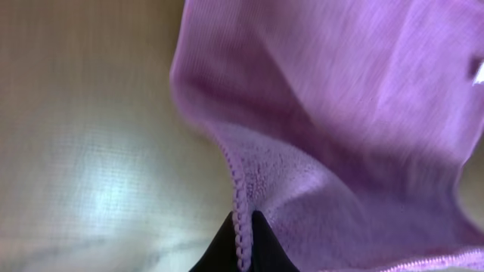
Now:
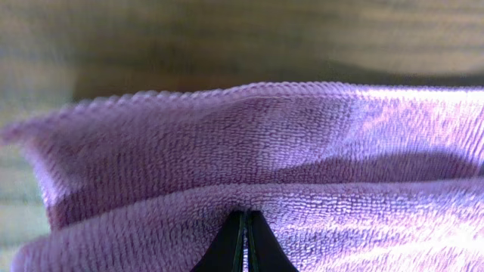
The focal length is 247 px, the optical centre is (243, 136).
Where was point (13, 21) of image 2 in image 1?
out of view
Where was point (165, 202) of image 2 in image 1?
out of view
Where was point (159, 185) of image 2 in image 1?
out of view
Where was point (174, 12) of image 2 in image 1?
out of view
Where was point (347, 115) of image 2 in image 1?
out of view
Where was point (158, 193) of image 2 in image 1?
out of view
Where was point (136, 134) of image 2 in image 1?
out of view
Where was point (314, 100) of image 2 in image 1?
out of view
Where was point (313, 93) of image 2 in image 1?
out of view
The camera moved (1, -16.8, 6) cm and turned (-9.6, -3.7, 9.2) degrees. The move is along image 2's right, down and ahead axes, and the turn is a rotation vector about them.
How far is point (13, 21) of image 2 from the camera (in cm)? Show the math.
In image 1: out of view, so can't triangulate
Estimated depth ≈ 6.3 cm
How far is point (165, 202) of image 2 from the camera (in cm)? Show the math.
In image 1: out of view, so can't triangulate
Estimated depth ≈ 8.1 cm
